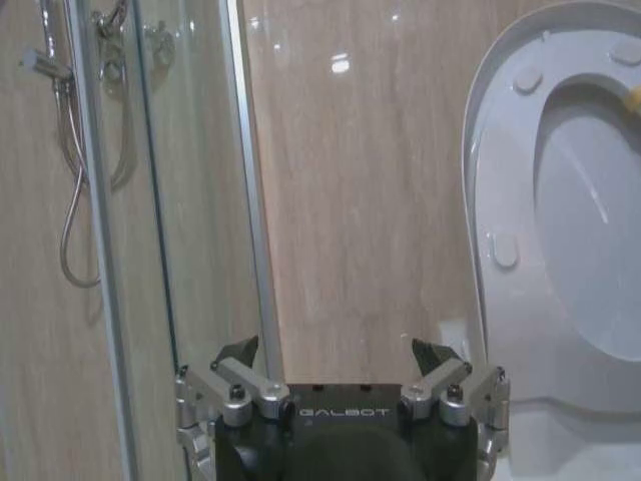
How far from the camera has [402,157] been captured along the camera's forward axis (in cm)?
83.4

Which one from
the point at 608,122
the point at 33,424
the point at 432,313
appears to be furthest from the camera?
the point at 33,424

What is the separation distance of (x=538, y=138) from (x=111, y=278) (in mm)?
635

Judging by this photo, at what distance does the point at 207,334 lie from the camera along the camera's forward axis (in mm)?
574

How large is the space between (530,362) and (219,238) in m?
0.566

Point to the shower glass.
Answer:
(149,200)

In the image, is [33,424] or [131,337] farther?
[33,424]

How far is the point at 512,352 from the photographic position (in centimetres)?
43.0

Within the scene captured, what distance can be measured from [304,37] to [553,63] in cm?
59.1

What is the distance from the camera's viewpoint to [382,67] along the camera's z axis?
2.754 feet

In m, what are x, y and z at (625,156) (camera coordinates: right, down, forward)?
(0.454, -0.097, 0.482)

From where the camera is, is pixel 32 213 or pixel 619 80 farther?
pixel 32 213

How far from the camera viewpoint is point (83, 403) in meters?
0.933

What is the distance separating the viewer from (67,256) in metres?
0.934

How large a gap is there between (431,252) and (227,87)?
618 millimetres

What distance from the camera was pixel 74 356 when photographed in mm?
937

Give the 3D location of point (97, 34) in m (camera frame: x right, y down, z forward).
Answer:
(-0.303, -0.209, 0.427)

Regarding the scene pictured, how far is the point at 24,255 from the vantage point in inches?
37.70
